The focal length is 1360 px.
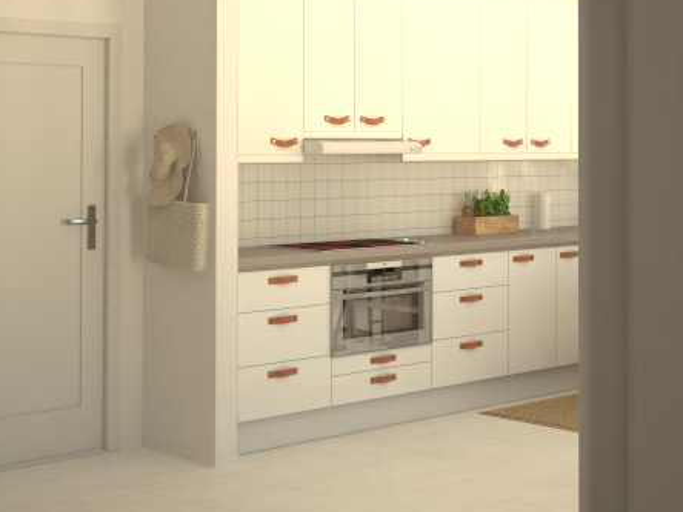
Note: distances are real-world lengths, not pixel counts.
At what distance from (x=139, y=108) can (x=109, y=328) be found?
1.06 metres

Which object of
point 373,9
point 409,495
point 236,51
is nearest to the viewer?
point 409,495

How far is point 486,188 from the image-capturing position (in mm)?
8295

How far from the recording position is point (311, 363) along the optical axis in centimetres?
677

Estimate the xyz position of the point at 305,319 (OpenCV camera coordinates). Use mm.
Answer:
(-171, 301, 6725)

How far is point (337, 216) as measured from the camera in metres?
7.54

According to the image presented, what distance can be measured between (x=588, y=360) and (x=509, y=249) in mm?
6334

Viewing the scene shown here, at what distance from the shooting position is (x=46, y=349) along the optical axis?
257 inches

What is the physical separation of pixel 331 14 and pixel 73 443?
245 cm

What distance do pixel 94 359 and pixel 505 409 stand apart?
2.26 metres

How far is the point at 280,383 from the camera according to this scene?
6.65m

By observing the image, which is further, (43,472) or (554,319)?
(554,319)

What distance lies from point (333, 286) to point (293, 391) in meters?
0.54

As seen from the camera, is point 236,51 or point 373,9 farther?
point 373,9

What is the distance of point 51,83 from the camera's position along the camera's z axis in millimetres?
6429

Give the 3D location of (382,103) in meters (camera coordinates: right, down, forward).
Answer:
(0.22, -0.81, 7.26)

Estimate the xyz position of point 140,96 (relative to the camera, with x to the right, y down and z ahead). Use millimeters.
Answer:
(-973, -780, 6694)

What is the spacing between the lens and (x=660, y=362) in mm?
1235

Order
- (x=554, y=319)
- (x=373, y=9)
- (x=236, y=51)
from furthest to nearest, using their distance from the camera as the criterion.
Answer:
(x=554, y=319), (x=373, y=9), (x=236, y=51)

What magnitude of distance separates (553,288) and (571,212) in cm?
107

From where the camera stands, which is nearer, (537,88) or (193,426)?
(193,426)

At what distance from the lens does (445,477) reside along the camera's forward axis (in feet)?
20.0

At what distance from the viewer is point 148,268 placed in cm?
673
